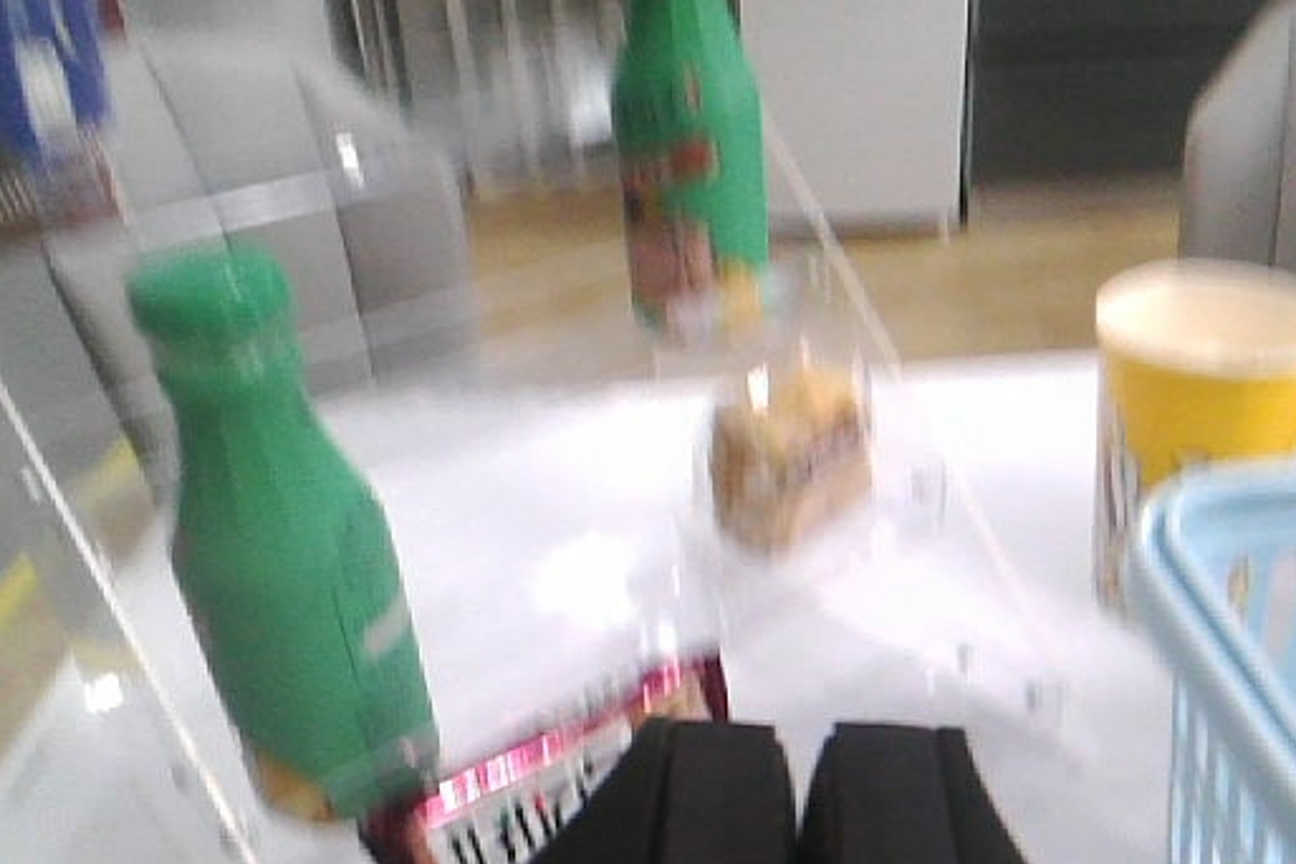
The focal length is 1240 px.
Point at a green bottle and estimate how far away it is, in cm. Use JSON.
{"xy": [284, 549], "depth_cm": 38.0}
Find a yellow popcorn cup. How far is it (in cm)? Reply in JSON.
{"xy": [1216, 347], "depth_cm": 62.4}
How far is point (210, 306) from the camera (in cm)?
34.1
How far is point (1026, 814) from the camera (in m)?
0.575
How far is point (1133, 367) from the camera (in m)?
0.595
